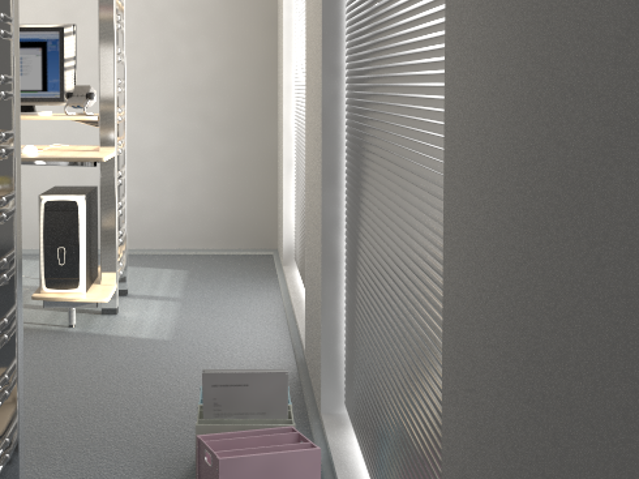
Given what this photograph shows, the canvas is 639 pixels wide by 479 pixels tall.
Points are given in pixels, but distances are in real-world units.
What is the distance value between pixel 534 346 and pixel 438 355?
0.87 metres

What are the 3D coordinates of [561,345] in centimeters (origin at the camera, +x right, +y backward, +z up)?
(18, -92, -8)

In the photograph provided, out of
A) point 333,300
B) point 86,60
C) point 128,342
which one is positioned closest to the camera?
point 333,300

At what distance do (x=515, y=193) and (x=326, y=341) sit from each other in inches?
96.5

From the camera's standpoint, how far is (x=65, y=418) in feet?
11.7

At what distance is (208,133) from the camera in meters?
6.94

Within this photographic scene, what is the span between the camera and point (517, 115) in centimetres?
104

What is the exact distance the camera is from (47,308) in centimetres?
528

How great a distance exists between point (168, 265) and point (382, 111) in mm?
4153

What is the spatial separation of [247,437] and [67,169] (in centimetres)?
443

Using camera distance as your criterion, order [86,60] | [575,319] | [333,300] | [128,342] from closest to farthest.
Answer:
[575,319] < [333,300] < [128,342] < [86,60]

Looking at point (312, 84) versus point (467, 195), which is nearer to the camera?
point (467, 195)

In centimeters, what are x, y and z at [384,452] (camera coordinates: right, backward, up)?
(14, -256, -46)

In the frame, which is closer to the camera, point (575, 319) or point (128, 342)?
point (575, 319)

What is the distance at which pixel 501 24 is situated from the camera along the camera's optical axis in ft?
3.59

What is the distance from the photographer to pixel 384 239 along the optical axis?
252 centimetres

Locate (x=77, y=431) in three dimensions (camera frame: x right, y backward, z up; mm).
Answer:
(-720, -3444, -569)

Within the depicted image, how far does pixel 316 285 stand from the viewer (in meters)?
3.67

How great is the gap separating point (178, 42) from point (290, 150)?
119 centimetres

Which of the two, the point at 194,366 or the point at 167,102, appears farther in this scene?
the point at 167,102

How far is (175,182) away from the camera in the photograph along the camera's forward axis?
696 centimetres

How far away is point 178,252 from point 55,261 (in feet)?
7.06

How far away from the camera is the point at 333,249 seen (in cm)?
344
